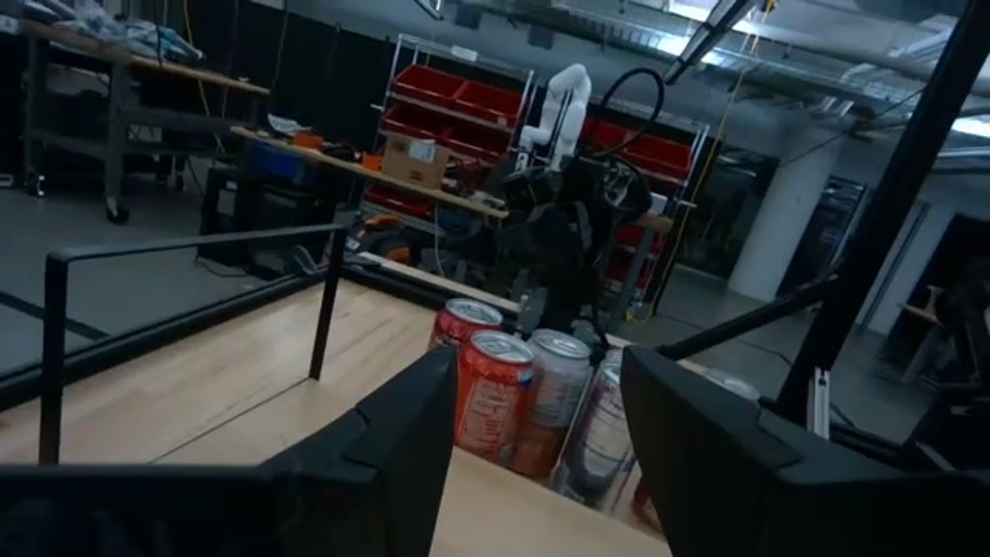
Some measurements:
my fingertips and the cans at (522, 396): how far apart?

~0.300 m

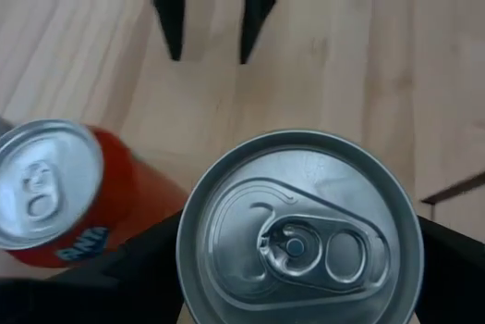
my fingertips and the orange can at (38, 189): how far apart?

~0.116 m

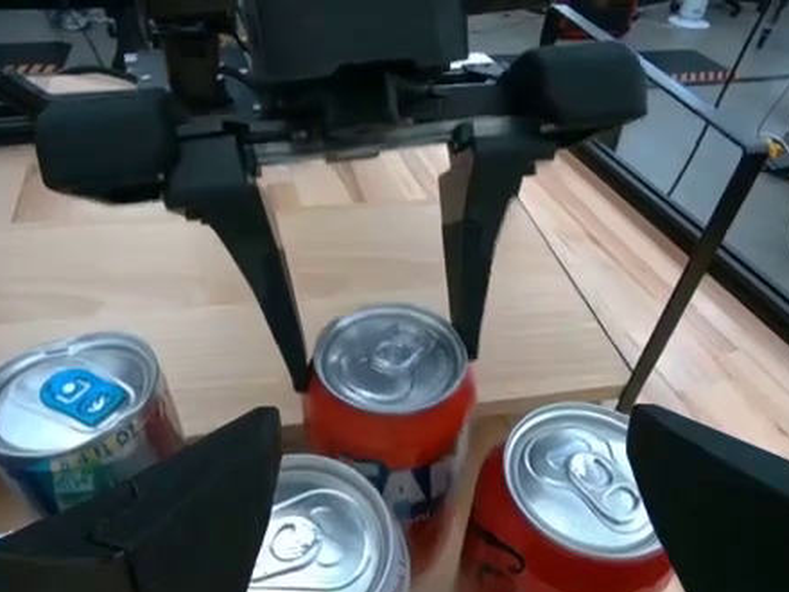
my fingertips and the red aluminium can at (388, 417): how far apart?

~0.081 m

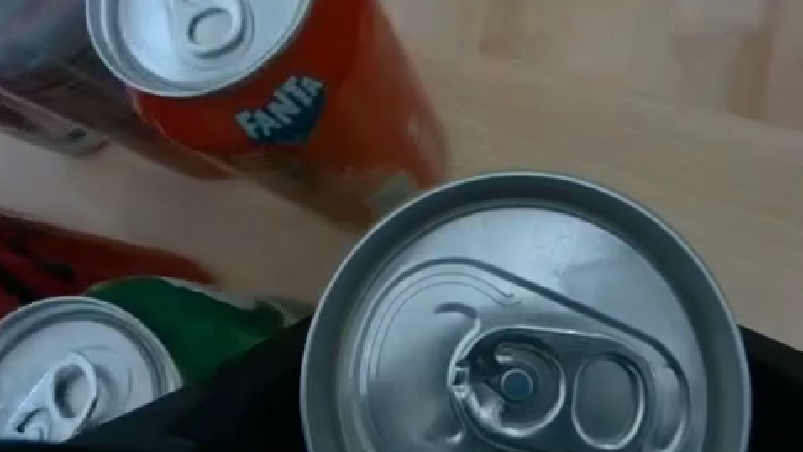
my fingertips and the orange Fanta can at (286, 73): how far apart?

~0.085 m

